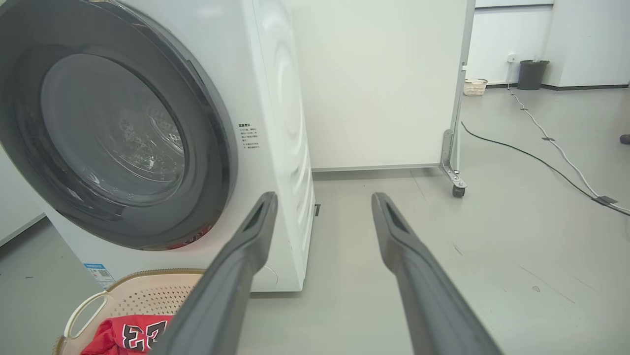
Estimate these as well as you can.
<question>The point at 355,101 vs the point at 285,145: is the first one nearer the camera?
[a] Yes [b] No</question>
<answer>b</answer>
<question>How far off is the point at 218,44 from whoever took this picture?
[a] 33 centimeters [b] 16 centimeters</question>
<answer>a</answer>
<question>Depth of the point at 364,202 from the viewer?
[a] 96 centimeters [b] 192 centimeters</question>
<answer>a</answer>
